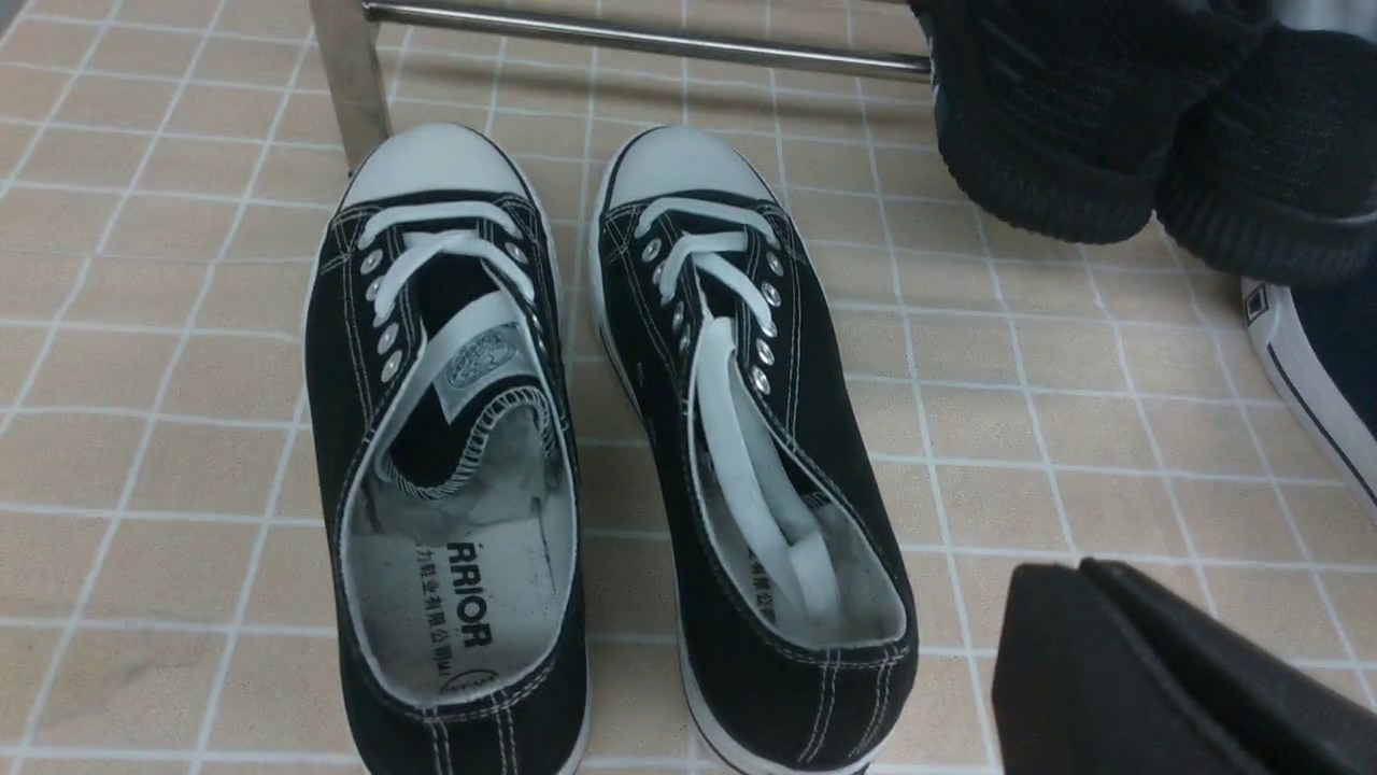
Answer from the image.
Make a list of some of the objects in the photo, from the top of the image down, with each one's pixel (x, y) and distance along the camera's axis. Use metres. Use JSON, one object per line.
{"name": "metal shoe rack", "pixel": [345, 30], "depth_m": 0.367}
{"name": "black shoe", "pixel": [1058, 118], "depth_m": 0.344}
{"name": "black shoe", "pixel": [1273, 178], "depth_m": 0.341}
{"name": "black shoe", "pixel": [1317, 349], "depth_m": 0.398}
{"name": "black canvas sneaker", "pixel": [448, 467], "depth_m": 0.274}
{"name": "black canvas sneaker", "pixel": [798, 638], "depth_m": 0.242}

